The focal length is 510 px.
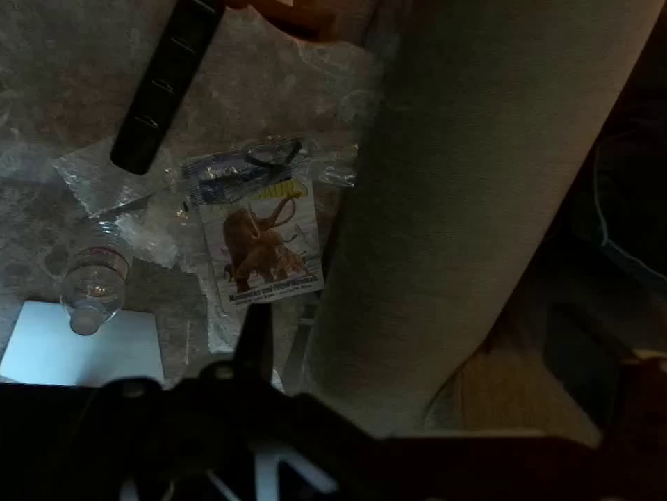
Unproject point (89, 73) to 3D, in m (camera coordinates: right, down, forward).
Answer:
(-0.272, -0.197, 0.561)

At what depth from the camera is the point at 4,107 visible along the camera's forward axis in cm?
55.8

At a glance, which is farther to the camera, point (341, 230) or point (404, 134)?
point (341, 230)

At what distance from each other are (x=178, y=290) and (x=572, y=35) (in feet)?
1.865

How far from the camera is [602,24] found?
49.7cm

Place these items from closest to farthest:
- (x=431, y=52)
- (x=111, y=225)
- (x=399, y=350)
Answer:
(x=431, y=52), (x=111, y=225), (x=399, y=350)

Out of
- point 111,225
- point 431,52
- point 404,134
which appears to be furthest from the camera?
point 111,225

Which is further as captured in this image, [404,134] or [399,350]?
[399,350]

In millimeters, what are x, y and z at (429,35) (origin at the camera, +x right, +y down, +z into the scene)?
(102, -230, 552)

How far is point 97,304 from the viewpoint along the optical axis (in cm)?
58.5

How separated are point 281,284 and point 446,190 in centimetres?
28.6

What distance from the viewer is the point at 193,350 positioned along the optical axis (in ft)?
2.562

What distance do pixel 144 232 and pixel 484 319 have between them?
467mm

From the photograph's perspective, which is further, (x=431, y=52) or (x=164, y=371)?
(x=164, y=371)

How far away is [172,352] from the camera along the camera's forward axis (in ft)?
2.543

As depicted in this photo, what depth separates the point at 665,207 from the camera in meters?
0.718

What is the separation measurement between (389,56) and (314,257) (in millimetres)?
288

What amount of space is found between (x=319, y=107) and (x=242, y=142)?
106 millimetres

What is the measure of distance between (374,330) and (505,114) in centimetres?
31.7

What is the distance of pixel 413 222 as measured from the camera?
605mm

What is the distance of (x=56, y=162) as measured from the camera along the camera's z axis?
59.7cm

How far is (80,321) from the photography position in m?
0.586

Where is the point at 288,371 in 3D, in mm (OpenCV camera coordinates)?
(-75, 201, 843)
